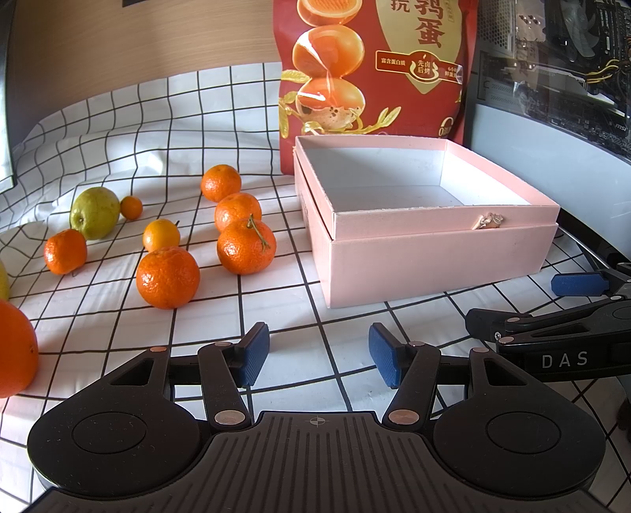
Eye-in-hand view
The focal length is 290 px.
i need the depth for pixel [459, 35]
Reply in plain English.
Close to 256 millimetres.

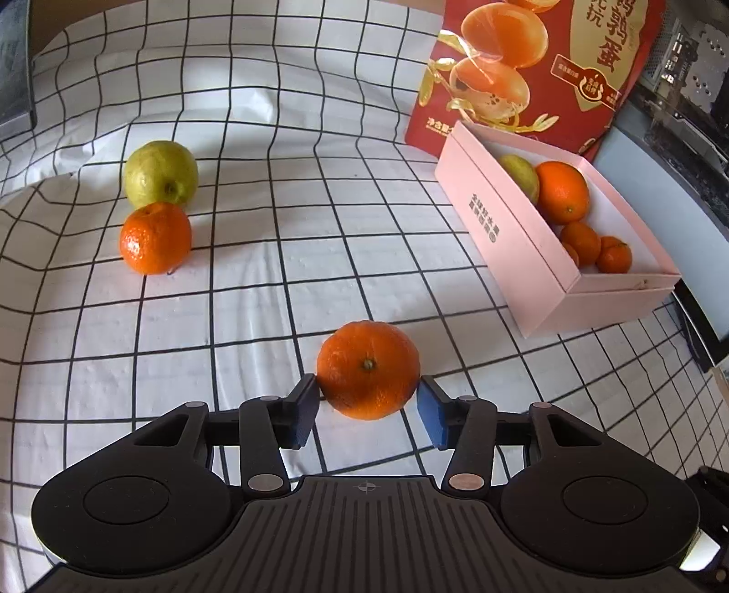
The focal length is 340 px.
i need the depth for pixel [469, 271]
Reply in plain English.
Close to 250 millimetres.

